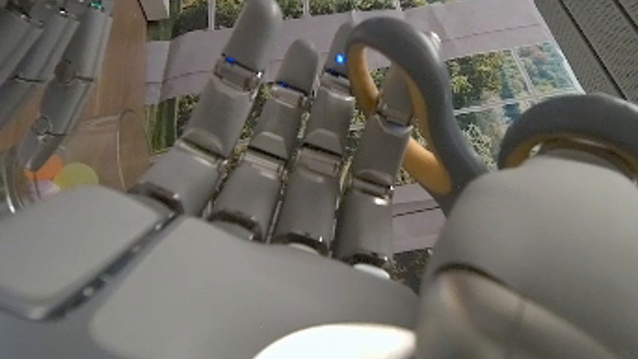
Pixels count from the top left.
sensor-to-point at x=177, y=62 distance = 33 inches
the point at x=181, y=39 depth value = 34 inches
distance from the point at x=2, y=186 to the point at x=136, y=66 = 19 inches
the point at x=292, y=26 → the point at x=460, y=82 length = 14 inches
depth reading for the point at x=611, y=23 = 56 inches
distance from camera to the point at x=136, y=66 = 31 inches
